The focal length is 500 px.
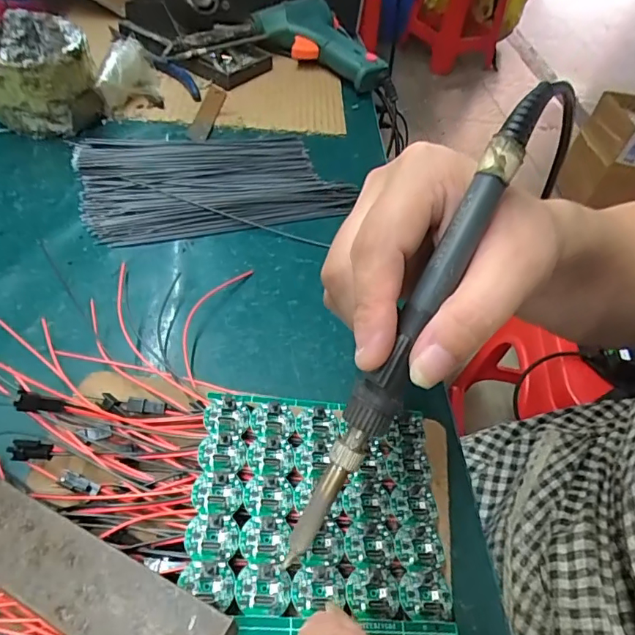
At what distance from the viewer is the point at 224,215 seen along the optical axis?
0.371m

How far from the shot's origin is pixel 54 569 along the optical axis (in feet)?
0.571

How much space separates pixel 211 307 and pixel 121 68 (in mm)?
283

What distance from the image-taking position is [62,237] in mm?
346

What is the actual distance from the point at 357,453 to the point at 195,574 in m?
0.079

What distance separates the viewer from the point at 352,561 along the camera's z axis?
0.666 feet

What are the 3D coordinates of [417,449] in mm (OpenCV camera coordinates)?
(49, 65, 242)

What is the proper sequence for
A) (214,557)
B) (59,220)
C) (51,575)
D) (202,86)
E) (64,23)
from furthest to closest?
(202,86)
(64,23)
(59,220)
(214,557)
(51,575)

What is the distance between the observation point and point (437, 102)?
2.675m

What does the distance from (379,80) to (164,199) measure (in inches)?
11.06

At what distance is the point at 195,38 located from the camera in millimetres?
526

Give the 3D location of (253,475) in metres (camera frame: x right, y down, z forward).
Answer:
(-0.029, 0.071, 0.220)

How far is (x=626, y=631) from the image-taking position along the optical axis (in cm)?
23.1

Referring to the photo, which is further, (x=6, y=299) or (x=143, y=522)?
(x=6, y=299)

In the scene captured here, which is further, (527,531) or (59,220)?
(59,220)

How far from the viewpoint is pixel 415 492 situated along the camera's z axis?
22.7cm

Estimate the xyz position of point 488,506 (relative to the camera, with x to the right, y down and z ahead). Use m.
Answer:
(0.122, 0.135, 0.352)

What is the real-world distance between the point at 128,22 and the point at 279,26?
16.7cm

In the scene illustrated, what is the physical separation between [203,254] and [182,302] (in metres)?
0.047

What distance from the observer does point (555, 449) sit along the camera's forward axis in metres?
0.347

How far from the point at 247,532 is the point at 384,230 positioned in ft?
0.437

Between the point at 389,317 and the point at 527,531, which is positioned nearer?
the point at 389,317

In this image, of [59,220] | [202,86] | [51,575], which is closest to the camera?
[51,575]
